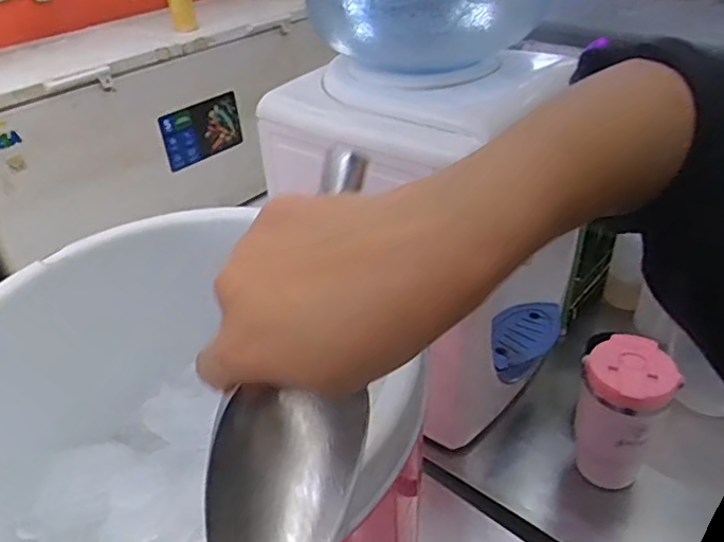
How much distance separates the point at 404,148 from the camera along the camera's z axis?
58.3 centimetres

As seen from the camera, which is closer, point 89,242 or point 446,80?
point 89,242

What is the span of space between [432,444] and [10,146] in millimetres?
2171

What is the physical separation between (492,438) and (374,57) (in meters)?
0.497

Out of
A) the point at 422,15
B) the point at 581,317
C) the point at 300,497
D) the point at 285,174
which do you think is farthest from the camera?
the point at 581,317

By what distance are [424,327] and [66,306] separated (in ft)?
1.300

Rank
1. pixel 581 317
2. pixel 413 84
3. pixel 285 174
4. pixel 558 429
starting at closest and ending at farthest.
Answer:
pixel 413 84, pixel 285 174, pixel 558 429, pixel 581 317

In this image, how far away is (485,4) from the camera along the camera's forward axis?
0.574 m

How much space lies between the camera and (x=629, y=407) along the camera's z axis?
2.092 feet

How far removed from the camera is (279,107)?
2.268 ft

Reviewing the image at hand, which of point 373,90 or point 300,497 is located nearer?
point 300,497

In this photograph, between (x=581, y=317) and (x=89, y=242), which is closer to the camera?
(x=89, y=242)

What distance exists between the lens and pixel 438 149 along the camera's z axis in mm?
573

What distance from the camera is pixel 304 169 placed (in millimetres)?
697

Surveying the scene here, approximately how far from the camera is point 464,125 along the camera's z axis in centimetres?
58.1

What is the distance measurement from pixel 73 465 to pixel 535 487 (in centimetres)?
53.5

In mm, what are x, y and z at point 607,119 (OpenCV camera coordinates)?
(111, -69, 270)

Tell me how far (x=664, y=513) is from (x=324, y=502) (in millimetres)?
623

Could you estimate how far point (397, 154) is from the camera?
586 mm

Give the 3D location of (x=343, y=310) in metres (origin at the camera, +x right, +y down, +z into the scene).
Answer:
(-0.006, 0.013, 0.198)

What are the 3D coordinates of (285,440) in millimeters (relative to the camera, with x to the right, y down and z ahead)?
(-35, 77, 271)

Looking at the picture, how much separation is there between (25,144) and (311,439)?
96.93 inches

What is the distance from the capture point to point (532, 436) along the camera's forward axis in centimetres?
79.0
